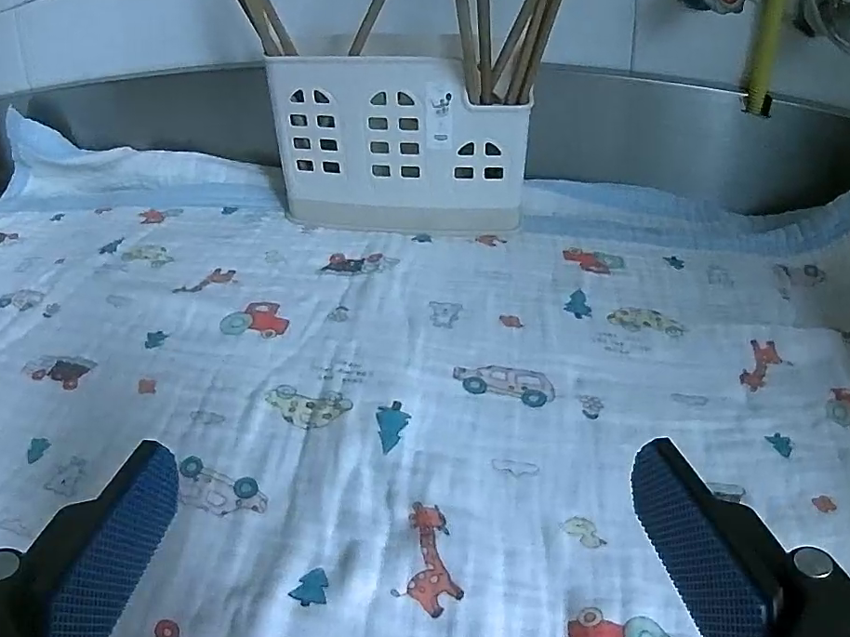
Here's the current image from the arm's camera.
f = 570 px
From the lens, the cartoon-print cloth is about 198 millimeters away.
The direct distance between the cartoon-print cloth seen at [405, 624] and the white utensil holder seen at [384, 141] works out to 316 millimeters.
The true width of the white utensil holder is 188 millimeters.
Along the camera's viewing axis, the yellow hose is 421 millimeters out.
